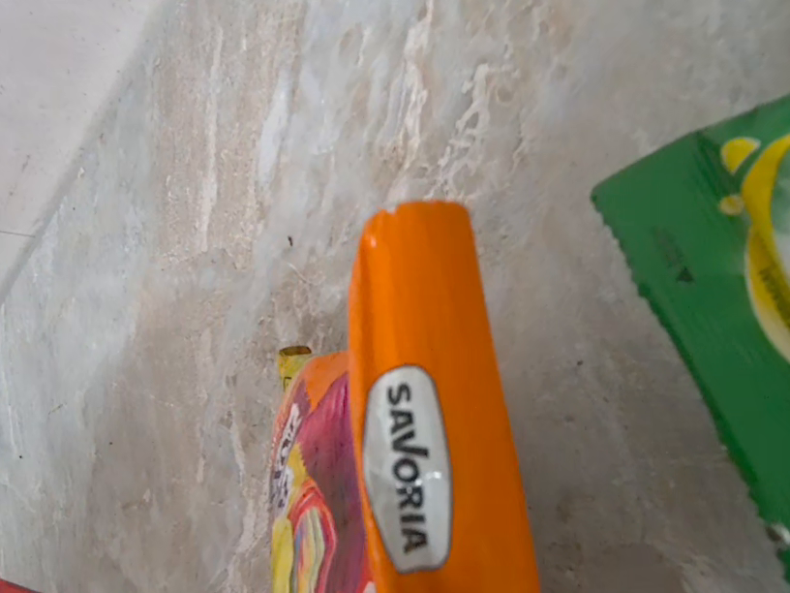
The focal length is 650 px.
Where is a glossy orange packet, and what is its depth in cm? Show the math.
Pixel: (444, 496)
Edges: (371, 568), (533, 552)
Size in pixels = sqrt((533 - 371)^2 + (568 - 552)^2) = 163 px
Physical size ≈ 2.0 cm
Distance = focal length * physical size / size in pixels = 650 * 2.0 / 163 = 8.0 cm
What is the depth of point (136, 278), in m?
0.30
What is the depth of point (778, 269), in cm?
10.5
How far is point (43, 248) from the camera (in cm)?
38.3
